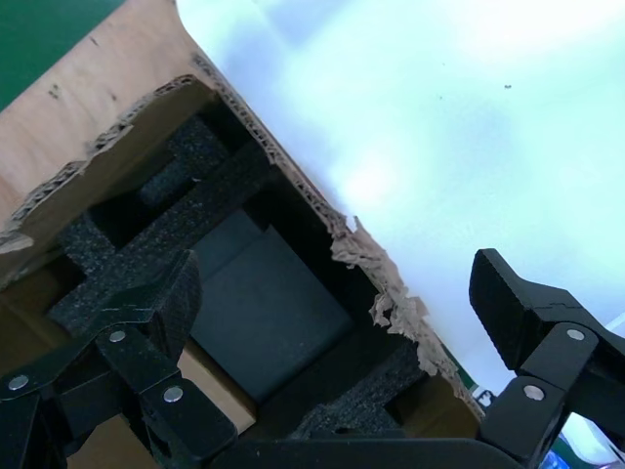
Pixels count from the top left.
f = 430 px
Q1. Has pixel (x=239, y=244) got more than 30 cm of space between it and the camera?
A1. yes

Q2. How far does pixel (x=568, y=282) lie from the point of view of this shot?
A2. The depth is 49.0 cm.

Q3. how far away is pixel (x=305, y=415) from the camera in this shot
A3. About 45.2 cm.

Q4. What's the spatial distance between pixel (x=521, y=241) and pixel (x=305, y=415)?
A4. About 29.9 cm, straight-line.

Q5. Depth of pixel (x=399, y=50) from the viewer?
A5. The camera is 37.7 cm from pixel (x=399, y=50).

Q6. Estimate the distance from the camera to pixel (x=521, y=241).
A6. Looks like 46.1 cm.

Q7. Depth reading at pixel (x=279, y=325)?
A7. 52.4 cm from the camera.

